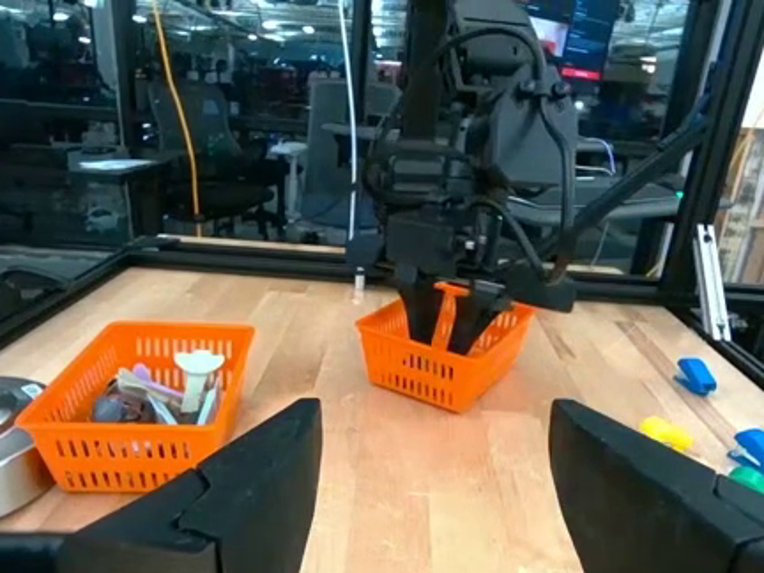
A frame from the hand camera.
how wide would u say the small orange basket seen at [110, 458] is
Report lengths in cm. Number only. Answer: 11.9
